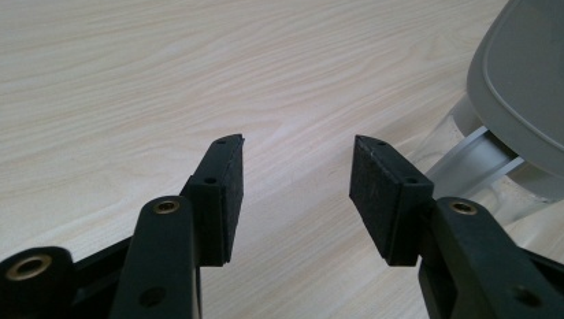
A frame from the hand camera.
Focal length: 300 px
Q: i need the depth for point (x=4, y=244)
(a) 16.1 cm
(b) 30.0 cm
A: a
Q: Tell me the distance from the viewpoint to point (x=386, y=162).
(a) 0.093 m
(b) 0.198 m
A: a
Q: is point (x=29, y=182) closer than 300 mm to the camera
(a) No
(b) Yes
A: b
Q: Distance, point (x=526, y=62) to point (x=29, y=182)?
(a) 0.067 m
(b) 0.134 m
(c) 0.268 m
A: c
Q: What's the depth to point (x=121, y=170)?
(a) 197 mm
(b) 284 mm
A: a
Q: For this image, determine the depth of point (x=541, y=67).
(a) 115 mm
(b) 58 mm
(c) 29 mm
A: a
